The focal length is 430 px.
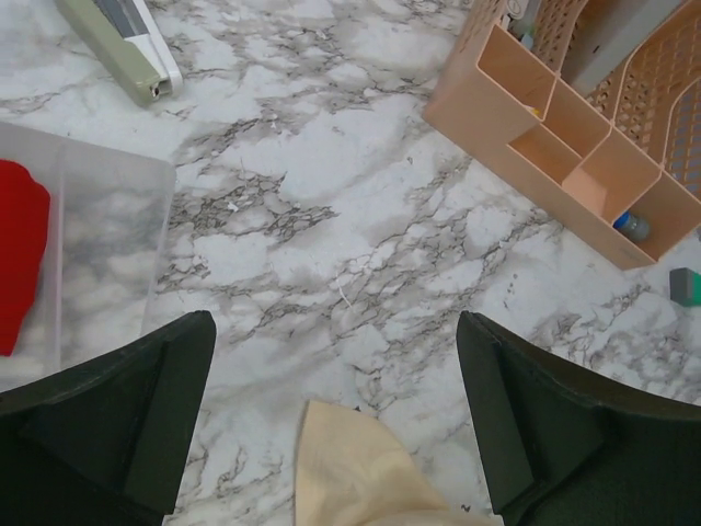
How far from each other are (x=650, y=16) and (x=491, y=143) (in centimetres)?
15.7

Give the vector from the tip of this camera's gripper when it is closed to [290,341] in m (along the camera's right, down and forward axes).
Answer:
(-0.044, 0.040, 0.197)

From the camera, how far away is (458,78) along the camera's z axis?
1.329 feet

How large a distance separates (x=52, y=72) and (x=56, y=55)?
1.6cm

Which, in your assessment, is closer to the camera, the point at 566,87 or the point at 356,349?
the point at 356,349

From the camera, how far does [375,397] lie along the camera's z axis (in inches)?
14.39

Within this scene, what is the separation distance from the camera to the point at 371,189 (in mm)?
407

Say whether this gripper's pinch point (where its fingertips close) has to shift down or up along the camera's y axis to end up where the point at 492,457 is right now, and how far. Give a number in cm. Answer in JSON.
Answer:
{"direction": "down", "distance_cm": 3.1}

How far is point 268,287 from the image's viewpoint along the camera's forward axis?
34.8cm

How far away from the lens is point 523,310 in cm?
45.3

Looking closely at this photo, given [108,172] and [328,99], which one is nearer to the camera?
[108,172]

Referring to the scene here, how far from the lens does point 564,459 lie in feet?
0.243

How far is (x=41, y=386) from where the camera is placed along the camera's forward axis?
8.3 centimetres

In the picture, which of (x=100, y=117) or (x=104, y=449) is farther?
(x=100, y=117)

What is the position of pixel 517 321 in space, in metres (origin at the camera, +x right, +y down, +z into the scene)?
(0.171, 0.056, 0.448)

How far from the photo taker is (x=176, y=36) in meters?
0.360

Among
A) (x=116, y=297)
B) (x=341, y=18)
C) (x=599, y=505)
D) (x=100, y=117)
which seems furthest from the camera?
(x=341, y=18)

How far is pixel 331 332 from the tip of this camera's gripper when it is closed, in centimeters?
21.6

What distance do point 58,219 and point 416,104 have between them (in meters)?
0.343

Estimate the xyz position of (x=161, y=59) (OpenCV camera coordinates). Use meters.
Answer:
(-0.146, -0.158, 0.323)

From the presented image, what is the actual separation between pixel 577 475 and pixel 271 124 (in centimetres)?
36.5

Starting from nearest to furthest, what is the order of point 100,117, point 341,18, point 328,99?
1. point 100,117
2. point 328,99
3. point 341,18

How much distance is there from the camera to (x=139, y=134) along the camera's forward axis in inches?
13.04

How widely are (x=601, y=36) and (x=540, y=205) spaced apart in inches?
6.83

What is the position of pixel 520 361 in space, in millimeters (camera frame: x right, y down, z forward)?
(37, 21, 96)

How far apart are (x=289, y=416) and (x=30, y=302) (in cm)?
19.2

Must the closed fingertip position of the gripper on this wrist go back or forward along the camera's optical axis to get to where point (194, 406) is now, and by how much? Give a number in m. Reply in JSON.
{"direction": "back", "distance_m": 0.020}
